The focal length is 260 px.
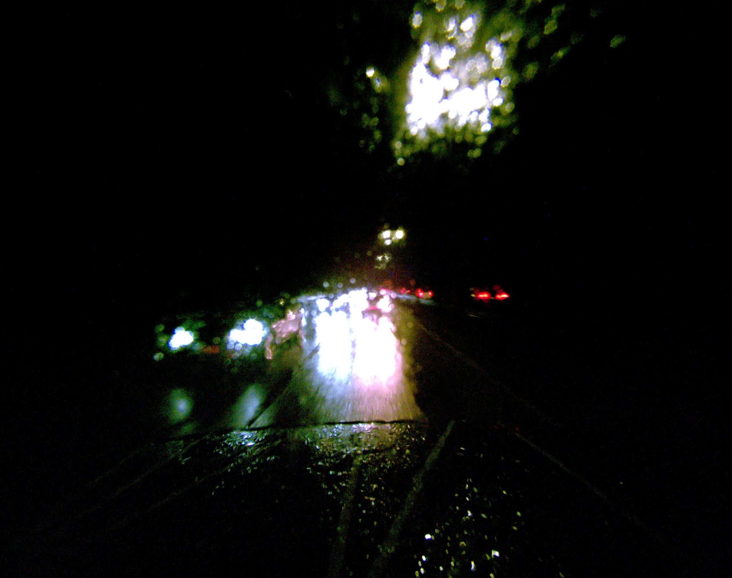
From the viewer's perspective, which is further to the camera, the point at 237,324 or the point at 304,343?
the point at 304,343

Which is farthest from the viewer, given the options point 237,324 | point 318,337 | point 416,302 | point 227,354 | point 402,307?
point 402,307

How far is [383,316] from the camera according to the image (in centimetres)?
1580

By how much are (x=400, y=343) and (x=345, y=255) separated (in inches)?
2262

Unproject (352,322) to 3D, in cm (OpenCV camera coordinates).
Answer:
(-76, 155, 1311)

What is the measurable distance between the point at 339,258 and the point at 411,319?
52.3 m

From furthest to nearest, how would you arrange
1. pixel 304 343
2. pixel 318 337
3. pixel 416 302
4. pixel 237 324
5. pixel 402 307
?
1. pixel 402 307
2. pixel 416 302
3. pixel 318 337
4. pixel 304 343
5. pixel 237 324

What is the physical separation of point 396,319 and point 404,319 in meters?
0.49

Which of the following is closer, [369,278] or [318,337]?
[318,337]

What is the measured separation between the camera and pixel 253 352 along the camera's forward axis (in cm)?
519

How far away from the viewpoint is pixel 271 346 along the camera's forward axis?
19.4ft

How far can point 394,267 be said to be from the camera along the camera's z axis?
41.2 m

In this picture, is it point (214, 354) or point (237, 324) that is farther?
point (237, 324)

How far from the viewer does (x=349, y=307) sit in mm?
23789

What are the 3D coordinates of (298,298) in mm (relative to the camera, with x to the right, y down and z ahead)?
(-13346, 1260, 49422)

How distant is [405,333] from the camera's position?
30.9ft

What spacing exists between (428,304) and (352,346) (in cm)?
920

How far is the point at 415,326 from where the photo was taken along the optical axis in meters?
10.9

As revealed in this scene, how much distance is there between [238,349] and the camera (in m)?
5.23

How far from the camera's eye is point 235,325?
527cm

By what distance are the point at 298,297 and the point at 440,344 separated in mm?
44104

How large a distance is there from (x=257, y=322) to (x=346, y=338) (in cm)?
342

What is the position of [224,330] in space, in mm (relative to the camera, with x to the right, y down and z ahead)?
(-3066, 833, 5508)
